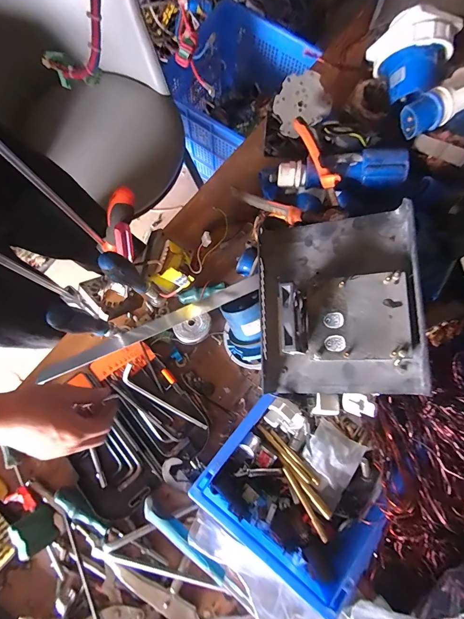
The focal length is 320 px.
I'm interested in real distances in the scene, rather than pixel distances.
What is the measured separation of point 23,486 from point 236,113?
4.388 feet

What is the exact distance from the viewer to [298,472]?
0.421 metres

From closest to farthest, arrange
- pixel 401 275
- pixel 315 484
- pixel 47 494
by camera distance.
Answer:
1. pixel 401 275
2. pixel 315 484
3. pixel 47 494

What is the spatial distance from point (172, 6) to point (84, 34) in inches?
34.36

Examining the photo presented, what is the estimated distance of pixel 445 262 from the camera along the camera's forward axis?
45.1 cm

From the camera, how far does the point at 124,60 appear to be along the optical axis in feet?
2.999

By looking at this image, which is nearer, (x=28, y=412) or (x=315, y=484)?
(x=28, y=412)

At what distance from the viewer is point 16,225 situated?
571 mm

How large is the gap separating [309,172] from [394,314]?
0.273 m

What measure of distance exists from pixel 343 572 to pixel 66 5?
124.6 centimetres

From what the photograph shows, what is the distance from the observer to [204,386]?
520mm

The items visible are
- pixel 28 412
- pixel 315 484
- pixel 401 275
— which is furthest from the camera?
pixel 315 484

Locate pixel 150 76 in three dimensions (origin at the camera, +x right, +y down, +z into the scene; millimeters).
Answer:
(-233, -658, 938)

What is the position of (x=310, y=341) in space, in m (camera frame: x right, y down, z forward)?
(0.096, 0.040, 0.393)

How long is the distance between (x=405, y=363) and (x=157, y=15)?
5.966ft

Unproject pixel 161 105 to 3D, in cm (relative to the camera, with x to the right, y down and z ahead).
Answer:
(-21.1, -60.3, 98.0)

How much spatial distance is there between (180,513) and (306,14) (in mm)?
1991

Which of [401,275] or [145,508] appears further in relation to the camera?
[145,508]

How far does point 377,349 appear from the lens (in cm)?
36.7

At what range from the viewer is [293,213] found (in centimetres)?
49.8

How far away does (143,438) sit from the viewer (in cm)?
48.4

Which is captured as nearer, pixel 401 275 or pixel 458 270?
pixel 401 275

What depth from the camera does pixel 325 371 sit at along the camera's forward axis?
415 millimetres
